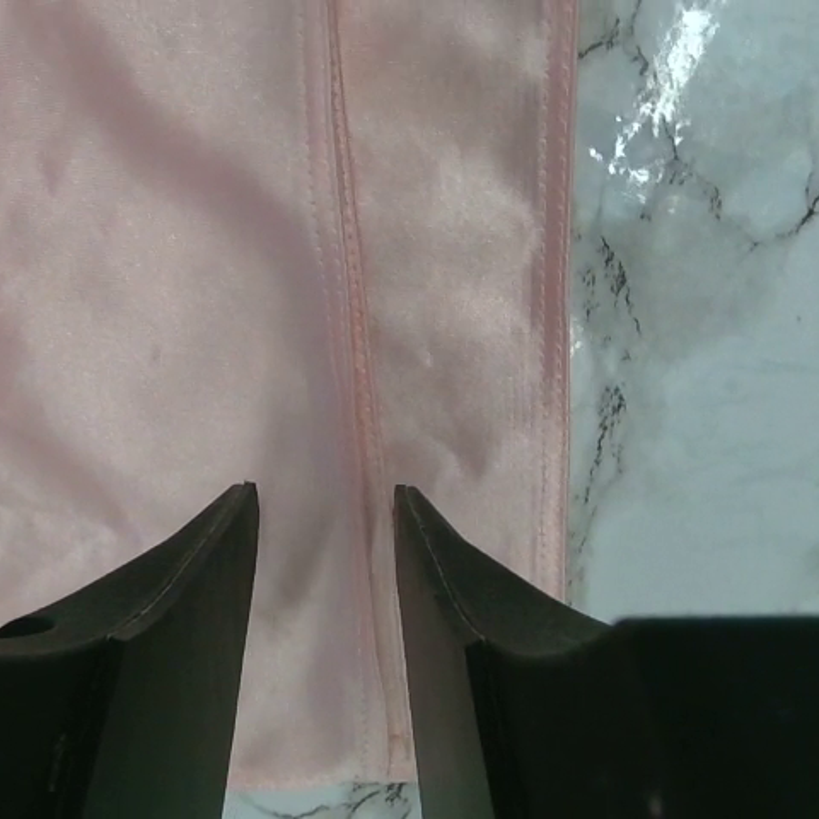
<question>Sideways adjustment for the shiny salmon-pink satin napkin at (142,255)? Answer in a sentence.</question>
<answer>The sideways correction needed to align the end effector with the shiny salmon-pink satin napkin is 0.044 m to the left.</answer>
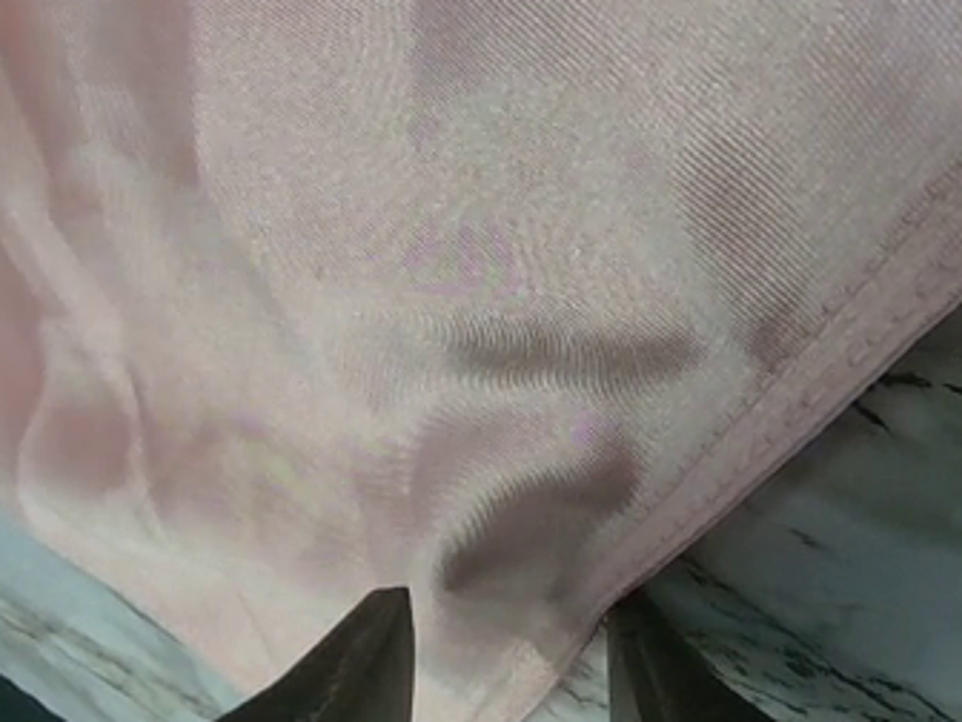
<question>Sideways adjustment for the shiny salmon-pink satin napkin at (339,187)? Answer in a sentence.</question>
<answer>The sideways correction needed to align the end effector with the shiny salmon-pink satin napkin is 0.017 m to the left.</answer>
